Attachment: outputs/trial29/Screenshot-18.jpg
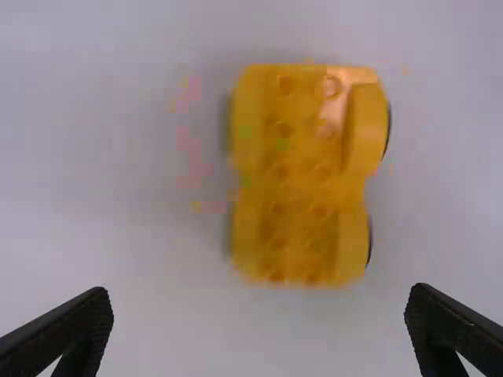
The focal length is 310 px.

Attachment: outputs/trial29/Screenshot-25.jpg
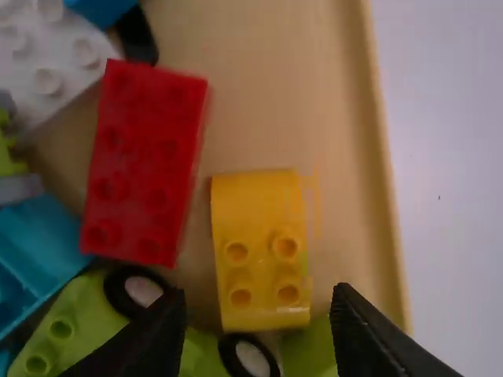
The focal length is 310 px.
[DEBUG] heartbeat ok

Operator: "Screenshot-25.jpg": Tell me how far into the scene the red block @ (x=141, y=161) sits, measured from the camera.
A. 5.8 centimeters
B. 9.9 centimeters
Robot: B.
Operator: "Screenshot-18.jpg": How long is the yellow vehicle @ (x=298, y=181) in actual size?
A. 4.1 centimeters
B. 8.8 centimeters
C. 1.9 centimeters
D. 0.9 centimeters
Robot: B.
